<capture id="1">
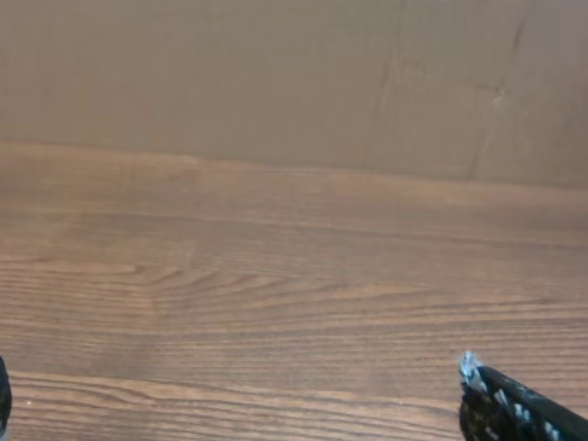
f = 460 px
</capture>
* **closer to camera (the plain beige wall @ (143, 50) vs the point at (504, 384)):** point at (504, 384)
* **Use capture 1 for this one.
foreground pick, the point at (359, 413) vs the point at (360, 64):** point at (359, 413)
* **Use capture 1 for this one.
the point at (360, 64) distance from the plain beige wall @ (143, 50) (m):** 0.27
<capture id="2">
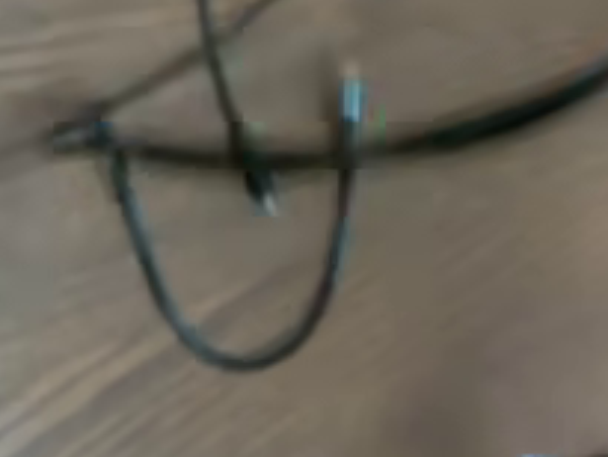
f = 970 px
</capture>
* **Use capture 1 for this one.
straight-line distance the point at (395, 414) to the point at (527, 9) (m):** 0.49
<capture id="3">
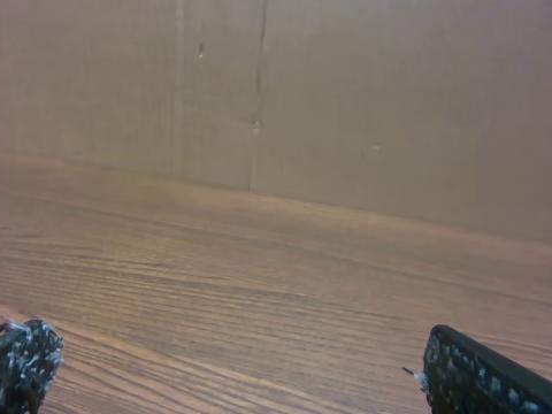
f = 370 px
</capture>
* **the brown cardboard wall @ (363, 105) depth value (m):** 0.57
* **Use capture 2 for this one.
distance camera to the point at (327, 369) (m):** 0.49
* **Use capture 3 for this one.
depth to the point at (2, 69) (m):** 0.66
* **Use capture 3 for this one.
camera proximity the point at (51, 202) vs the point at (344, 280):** point at (344, 280)
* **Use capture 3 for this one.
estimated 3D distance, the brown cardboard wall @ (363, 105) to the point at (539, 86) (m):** 0.22
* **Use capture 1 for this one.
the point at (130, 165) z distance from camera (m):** 0.56
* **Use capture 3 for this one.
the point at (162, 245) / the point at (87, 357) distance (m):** 0.18
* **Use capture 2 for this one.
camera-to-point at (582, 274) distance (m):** 0.64
